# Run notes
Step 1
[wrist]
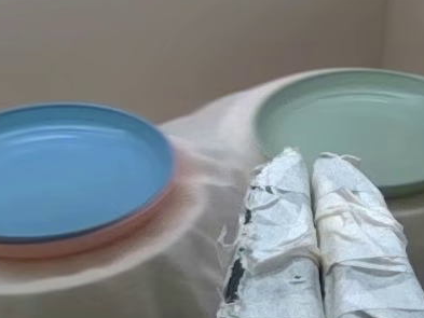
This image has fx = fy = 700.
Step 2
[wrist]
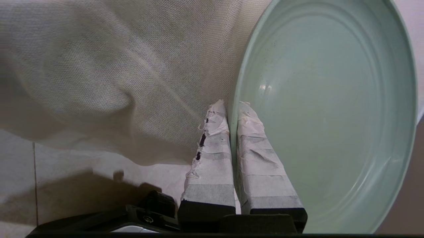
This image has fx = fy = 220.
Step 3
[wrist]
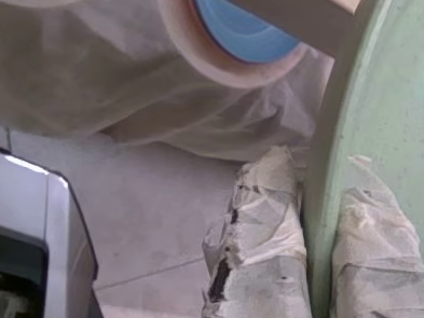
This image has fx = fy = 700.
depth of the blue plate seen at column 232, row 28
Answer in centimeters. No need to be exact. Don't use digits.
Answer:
seventy-eight centimetres
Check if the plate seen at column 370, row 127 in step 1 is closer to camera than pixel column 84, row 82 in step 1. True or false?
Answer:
true
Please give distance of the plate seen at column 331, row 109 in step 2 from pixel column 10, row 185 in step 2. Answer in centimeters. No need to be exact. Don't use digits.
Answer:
sixty-five centimetres
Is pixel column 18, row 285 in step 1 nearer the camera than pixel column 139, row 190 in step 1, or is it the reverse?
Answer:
pixel column 18, row 285 in step 1
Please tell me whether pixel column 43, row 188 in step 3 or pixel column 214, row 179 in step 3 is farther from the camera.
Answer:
pixel column 214, row 179 in step 3
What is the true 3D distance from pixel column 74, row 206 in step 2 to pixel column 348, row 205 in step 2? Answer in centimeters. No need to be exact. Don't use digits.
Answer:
sixty-one centimetres
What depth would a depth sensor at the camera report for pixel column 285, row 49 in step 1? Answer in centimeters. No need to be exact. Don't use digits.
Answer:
seventy-nine centimetres
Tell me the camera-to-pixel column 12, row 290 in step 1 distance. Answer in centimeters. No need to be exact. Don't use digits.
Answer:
forty-six centimetres
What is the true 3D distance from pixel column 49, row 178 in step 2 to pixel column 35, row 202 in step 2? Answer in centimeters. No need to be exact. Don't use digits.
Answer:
six centimetres
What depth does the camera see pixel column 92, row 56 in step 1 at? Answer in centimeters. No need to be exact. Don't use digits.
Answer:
seventy-four centimetres
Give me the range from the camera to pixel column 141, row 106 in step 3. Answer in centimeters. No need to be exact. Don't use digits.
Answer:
eighty-two centimetres
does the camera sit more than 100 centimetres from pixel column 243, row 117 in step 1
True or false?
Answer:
false
